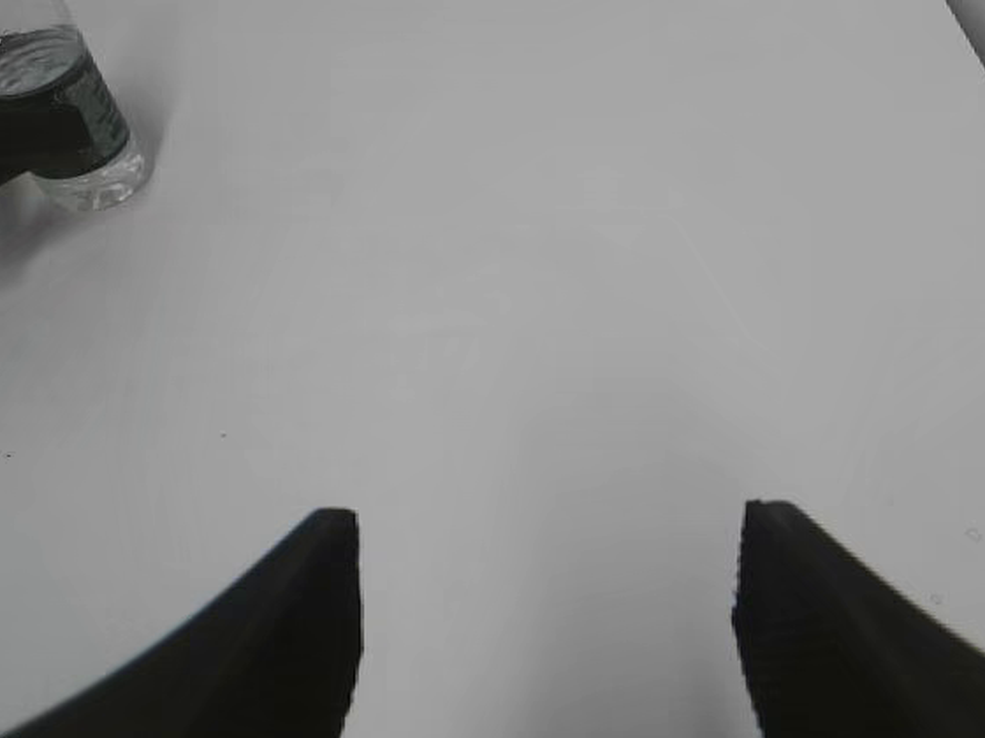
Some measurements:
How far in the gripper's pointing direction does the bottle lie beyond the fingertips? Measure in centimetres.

Roughly 36.7 cm.

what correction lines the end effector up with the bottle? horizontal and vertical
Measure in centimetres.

Shift it 24.4 cm to the left and 4.0 cm up.

